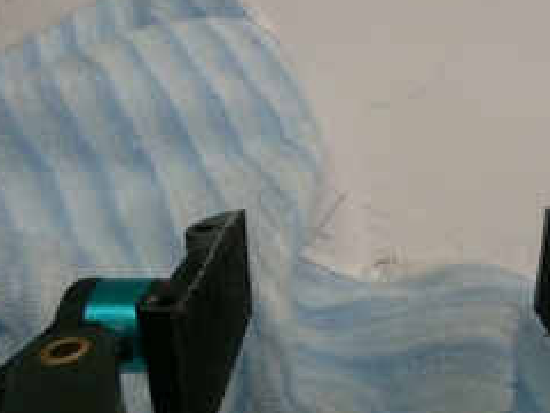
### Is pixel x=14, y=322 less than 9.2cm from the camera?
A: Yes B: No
B

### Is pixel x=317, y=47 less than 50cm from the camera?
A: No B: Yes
B

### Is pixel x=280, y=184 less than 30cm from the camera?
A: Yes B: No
A

